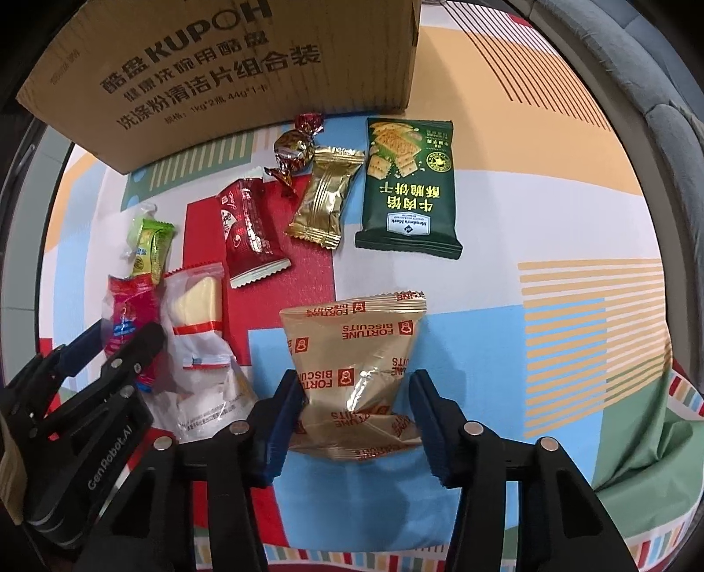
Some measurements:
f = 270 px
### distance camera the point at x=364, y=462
13.0 cm

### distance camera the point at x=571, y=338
12.6 cm

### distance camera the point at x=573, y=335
12.7 cm

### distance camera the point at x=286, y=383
9.9 cm

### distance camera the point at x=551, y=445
5.8 cm

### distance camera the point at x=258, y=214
12.9 cm

